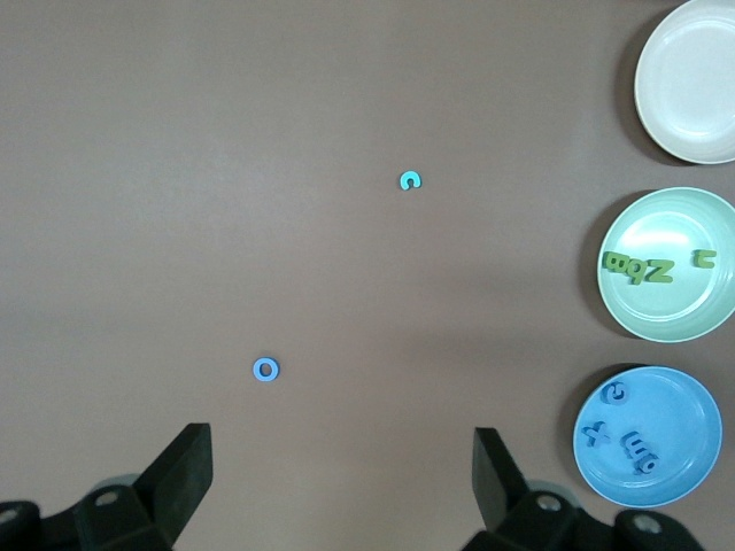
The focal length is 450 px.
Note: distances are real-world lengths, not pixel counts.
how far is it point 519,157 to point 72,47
Best guess: 22.6 inches.
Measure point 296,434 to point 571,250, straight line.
approx 17.4 inches
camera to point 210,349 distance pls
Looks like 23.3 inches.
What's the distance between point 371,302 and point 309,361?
Roughly 4.5 inches.
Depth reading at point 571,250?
The depth is 22.9 inches.
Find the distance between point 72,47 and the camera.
Point 72,47 sits about 21.5 inches away.
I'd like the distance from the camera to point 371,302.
Maybe 23.1 inches.
